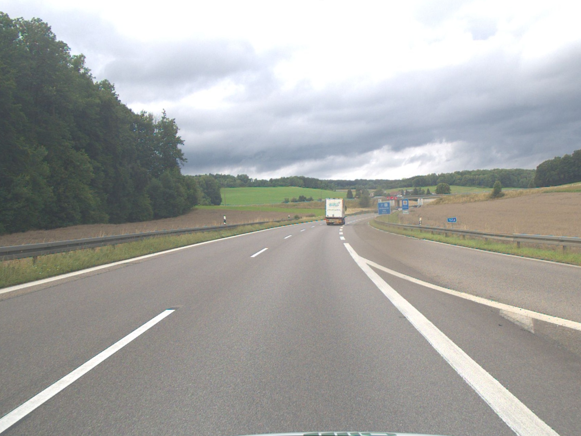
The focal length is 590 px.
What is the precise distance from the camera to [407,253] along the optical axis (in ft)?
78.8

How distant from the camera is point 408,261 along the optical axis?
19.9 meters

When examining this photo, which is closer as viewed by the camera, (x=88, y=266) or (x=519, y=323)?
(x=519, y=323)

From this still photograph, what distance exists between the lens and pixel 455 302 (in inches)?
414

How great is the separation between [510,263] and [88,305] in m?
13.7

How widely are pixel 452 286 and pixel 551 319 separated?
4338 millimetres

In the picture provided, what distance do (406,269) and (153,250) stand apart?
36.3 feet

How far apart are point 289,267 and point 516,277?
635 centimetres

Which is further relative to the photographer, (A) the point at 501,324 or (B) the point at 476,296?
(B) the point at 476,296

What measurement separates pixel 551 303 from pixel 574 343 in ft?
11.5

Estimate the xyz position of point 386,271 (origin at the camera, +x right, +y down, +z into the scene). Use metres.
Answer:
(2.69, 1.43, 16.29)

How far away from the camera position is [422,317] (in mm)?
8985

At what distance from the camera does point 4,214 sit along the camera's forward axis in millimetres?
78846

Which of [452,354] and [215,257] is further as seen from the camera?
[215,257]

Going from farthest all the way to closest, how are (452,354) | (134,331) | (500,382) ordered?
1. (134,331)
2. (452,354)
3. (500,382)

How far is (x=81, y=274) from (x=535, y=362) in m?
12.2

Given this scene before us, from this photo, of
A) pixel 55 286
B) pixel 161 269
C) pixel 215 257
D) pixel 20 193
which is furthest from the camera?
pixel 20 193

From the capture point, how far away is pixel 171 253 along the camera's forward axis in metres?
23.3

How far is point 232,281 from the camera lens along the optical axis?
13.7m

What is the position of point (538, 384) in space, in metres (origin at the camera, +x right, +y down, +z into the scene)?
(2.31, 1.48, 5.36)

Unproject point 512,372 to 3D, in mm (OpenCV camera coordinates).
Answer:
(2219, 1475, 5768)

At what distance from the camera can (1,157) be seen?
262 ft

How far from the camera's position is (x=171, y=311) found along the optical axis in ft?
31.0
